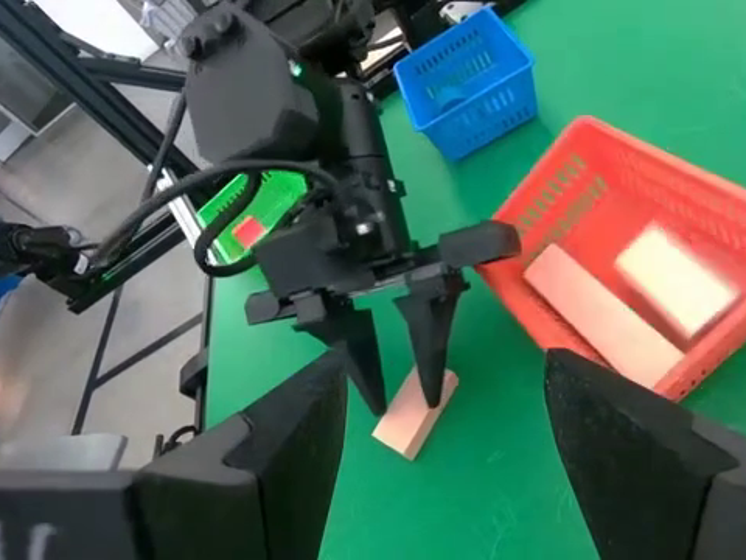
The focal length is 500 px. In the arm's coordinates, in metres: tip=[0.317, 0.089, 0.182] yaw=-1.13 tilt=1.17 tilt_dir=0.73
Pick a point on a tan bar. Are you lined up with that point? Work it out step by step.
Tan bar: at (409, 420)
Where the gripper would land if lowered vertically: (644, 554)
Gap right in the image ≈ -0.113 m
Gap up in the image ≈ 0.088 m
Image right, in the arm's axes = (cos(yaw), sin(yaw)) = (cos(-1.13), sin(-1.13)) = (0.427, -0.904)
Image up, in the arm's axes = (-sin(yaw), cos(yaw)) = (0.904, 0.427)
Move = gap right × image right + gap up × image up = -0.113 × (0.427, -0.904) + 0.088 × (0.904, 0.427) = (0.031, 0.140) m
Target = tip + move = (0.317, 0.089) + (0.031, 0.140) = (0.348, 0.229) m
Length of the move = √(0.031² + 0.140²) = 0.143 m
Lined up (within 0.02 m)? 0.143 ≥ 0.02, so no
